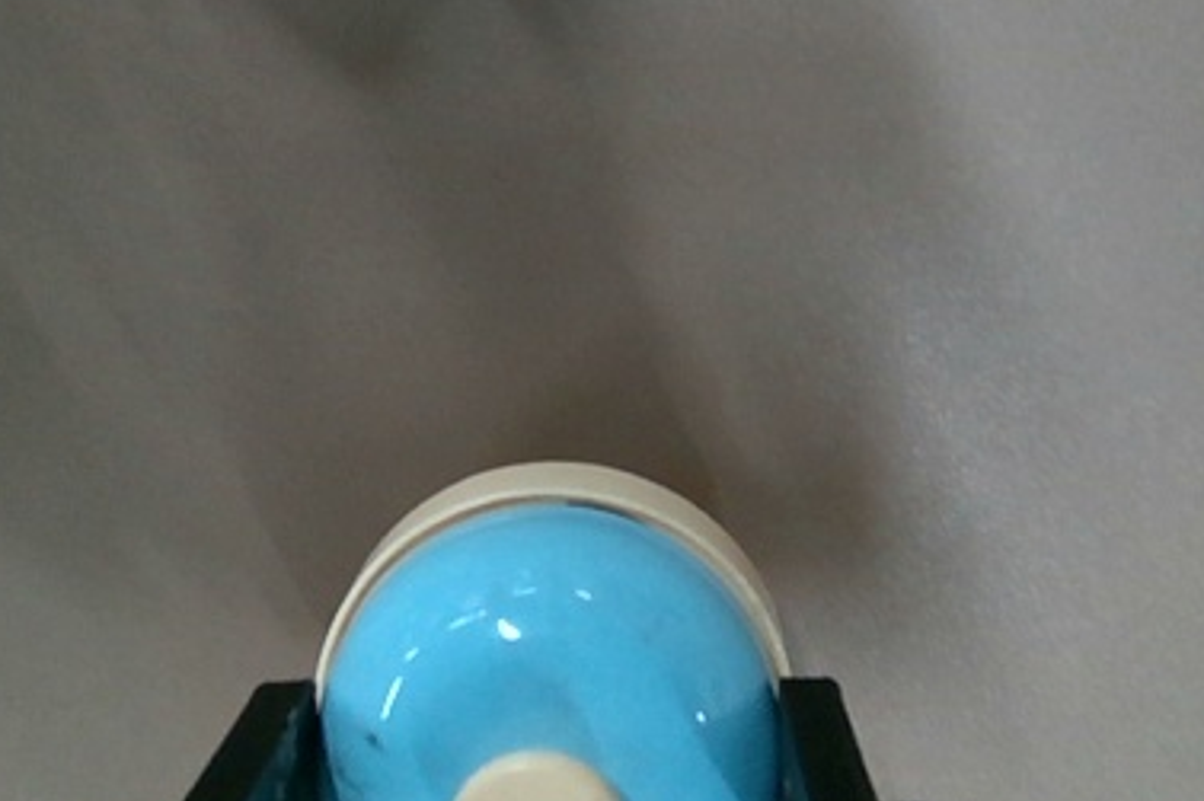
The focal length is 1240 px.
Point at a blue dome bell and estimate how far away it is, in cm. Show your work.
Pixel: (550, 745)
Endpoints: (324, 729), (780, 729)
Span in the image = 780 - 324 = 456 px
True span ≈ 5.4 cm
Distance from the camera = focal length * true span / span in the image = 1240 * 5.4 / 456 = 14.7 cm
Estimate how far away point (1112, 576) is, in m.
0.183
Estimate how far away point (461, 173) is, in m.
0.181
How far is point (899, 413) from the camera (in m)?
0.182
